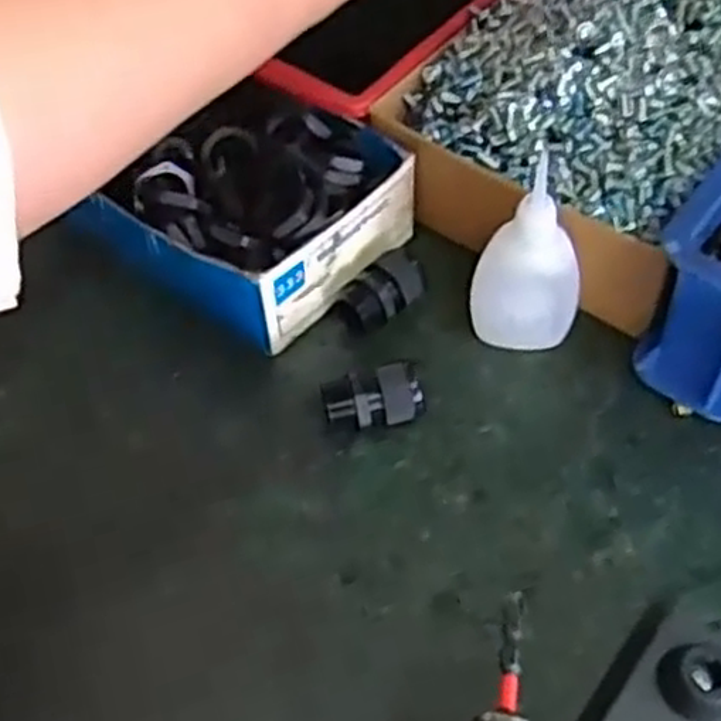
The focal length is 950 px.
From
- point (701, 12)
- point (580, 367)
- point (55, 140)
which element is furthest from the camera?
point (701, 12)

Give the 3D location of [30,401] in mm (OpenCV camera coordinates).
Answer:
(-145, 18, 417)

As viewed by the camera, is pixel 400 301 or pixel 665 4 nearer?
pixel 400 301

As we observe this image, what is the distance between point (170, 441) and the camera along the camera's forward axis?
15.98 inches

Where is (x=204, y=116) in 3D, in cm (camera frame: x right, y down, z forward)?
(-7.4, -11.6, 44.8)

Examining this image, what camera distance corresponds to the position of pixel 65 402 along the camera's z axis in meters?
0.417

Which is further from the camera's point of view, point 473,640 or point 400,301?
point 400,301

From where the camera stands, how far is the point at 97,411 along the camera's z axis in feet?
1.360

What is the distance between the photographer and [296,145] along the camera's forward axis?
1.400 feet

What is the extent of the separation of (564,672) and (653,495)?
0.084 m

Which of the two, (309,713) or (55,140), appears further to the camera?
(309,713)

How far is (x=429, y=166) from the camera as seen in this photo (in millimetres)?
443

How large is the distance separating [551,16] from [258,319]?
216 mm

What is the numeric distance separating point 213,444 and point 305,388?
0.047m

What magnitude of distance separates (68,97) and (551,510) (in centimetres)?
23.5

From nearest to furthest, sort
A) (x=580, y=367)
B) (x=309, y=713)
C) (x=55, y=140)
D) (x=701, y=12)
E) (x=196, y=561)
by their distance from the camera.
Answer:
(x=55, y=140), (x=309, y=713), (x=196, y=561), (x=580, y=367), (x=701, y=12)

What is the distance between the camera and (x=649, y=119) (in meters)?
0.418

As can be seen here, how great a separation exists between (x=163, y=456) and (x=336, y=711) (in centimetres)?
12.8

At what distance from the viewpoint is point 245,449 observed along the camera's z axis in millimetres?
402

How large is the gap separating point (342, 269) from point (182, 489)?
12.1cm

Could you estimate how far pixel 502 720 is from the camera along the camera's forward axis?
26.8 centimetres

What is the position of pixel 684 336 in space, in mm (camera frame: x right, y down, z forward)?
(130, -10, 381)

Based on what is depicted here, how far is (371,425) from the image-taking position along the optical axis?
0.400 metres
